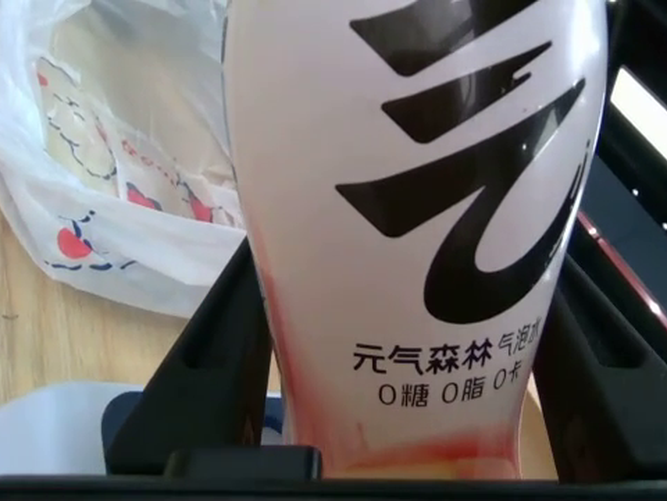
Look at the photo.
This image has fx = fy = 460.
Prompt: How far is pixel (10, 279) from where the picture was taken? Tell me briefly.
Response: 19.6cm or so.

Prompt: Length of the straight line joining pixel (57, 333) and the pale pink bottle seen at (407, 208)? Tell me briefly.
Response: Close to 19.3cm.

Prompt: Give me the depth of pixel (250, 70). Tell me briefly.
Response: Around 6.1cm.

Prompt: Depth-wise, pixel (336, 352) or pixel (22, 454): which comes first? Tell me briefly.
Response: I'd say pixel (336, 352).

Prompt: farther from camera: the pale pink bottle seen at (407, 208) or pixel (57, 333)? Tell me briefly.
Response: pixel (57, 333)

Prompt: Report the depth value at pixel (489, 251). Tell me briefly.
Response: 6.7cm.

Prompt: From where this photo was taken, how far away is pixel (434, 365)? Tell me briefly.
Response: 7.5cm.

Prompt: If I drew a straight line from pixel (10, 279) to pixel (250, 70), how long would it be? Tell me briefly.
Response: 18.6cm

